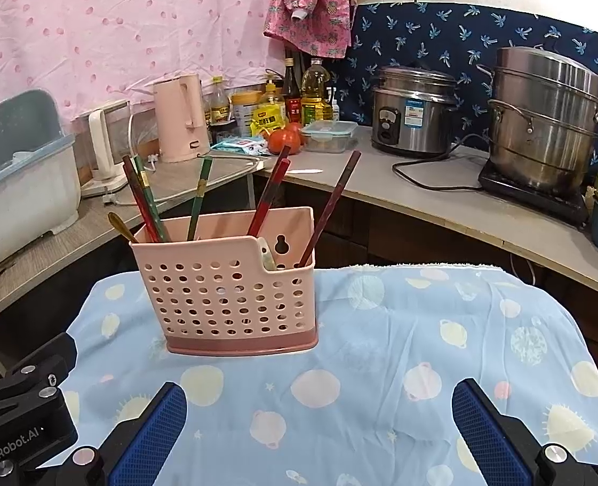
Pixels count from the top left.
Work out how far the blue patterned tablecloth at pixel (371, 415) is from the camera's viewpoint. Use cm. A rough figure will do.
About 27 centimeters.
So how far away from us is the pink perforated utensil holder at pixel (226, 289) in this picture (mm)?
319 millimeters from the camera.
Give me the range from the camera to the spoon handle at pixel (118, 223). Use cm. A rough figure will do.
It's roughly 28 centimeters from the lens.
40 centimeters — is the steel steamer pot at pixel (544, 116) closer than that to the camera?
No
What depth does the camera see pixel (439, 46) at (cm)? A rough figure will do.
I'd say 90 centimeters.
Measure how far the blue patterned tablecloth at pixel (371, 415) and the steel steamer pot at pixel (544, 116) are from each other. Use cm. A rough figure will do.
Straight line: 66 centimeters.
